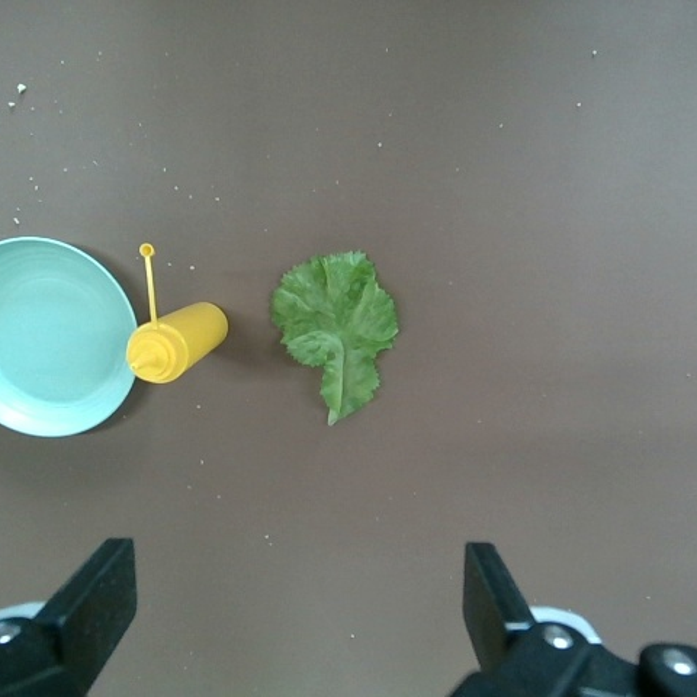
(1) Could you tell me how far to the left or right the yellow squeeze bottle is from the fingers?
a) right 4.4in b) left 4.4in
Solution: b) left 4.4in
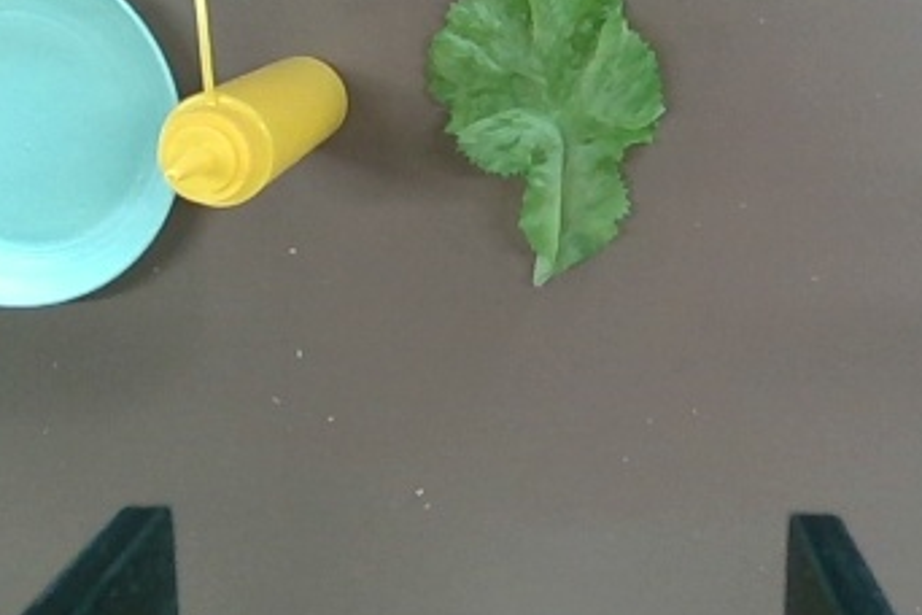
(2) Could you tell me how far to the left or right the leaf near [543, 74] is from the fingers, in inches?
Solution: Right 0.2in
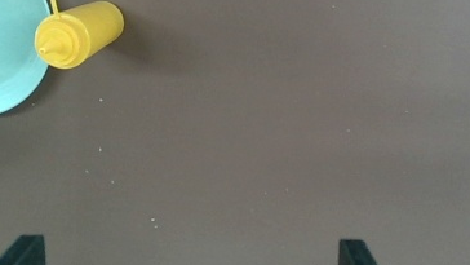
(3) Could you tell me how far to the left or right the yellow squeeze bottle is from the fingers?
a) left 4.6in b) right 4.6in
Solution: a) left 4.6in
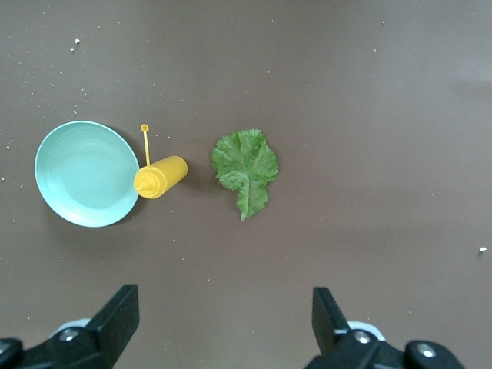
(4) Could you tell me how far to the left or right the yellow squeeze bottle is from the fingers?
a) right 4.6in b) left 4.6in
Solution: b) left 4.6in
